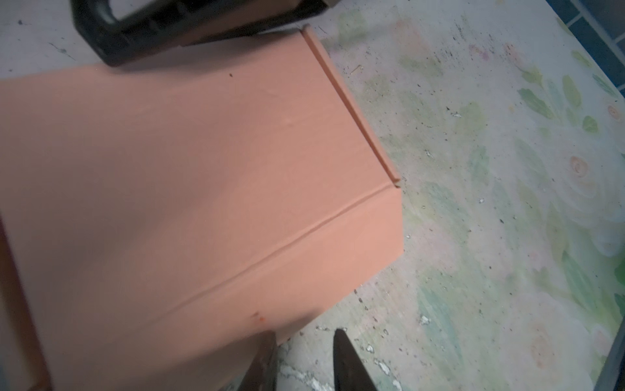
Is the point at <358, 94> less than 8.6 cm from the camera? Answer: No.
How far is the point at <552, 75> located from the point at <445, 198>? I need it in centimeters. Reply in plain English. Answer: Straight-line distance, the point at <552, 75> to the point at <445, 198>: 26.7 cm.
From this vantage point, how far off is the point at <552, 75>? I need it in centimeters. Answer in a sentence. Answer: The camera is separated from the point at <552, 75> by 27.6 cm.
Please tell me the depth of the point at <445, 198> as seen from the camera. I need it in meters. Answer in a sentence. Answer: In camera coordinates, the point at <445, 198> has a depth of 0.177 m.
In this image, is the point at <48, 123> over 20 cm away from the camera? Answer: No.
